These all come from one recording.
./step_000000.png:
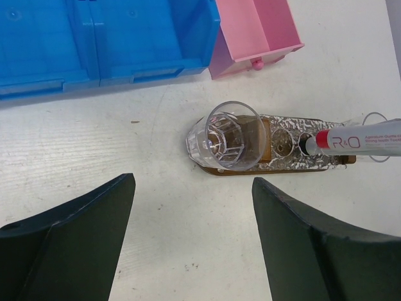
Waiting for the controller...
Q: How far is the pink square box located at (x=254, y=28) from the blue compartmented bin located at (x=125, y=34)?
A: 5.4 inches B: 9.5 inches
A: B
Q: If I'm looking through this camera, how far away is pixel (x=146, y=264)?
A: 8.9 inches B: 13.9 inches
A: B
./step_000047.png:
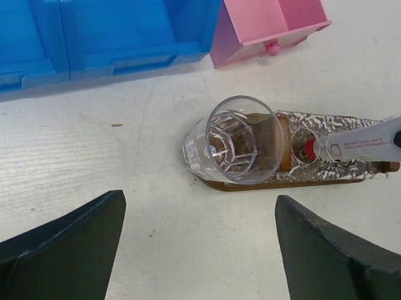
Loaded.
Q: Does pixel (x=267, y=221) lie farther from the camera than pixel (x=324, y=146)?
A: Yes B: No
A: A
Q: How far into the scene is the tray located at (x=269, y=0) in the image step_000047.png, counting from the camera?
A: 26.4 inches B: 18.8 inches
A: B
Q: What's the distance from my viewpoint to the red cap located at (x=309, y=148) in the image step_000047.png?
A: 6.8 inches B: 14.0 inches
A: B
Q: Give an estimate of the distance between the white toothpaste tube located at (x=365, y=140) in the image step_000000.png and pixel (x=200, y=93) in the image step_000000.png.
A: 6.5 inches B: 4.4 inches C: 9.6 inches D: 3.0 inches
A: C
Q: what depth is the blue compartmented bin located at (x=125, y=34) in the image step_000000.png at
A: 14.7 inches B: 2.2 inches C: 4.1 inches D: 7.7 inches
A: A
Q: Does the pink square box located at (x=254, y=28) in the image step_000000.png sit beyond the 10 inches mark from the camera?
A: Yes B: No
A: A
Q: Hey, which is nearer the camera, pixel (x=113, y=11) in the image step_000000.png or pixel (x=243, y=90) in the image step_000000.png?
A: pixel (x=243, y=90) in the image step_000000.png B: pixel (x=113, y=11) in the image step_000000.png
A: B
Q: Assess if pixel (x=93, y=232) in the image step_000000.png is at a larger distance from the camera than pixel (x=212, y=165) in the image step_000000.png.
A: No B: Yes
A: A
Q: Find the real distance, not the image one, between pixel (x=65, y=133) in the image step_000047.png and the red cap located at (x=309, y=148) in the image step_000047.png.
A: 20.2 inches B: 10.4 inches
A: B
